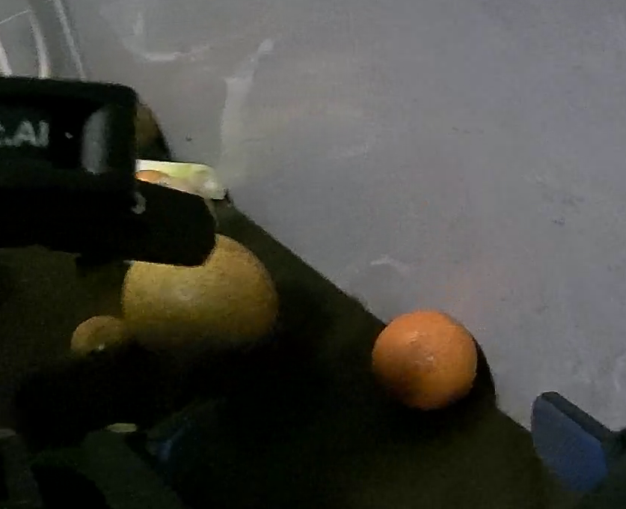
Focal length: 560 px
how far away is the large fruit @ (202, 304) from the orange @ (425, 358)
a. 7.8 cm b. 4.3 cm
a
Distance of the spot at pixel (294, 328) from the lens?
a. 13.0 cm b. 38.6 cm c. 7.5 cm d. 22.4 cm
d
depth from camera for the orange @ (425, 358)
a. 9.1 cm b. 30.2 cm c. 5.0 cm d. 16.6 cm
d
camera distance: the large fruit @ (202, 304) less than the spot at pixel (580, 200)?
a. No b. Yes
a
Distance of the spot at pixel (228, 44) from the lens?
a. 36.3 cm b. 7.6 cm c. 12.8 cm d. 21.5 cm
d
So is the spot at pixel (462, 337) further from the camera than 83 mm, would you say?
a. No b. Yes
b
